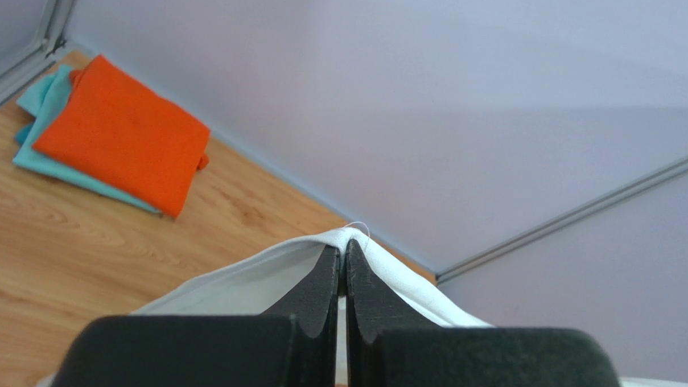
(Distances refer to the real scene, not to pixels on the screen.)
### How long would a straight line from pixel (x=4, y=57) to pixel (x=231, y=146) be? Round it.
41 centimeters

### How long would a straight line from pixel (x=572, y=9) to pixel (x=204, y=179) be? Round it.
75 centimeters

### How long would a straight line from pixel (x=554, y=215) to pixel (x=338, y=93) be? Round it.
69 centimeters

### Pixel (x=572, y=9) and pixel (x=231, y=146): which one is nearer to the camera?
Pixel (x=572, y=9)

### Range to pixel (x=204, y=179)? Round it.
75 centimeters

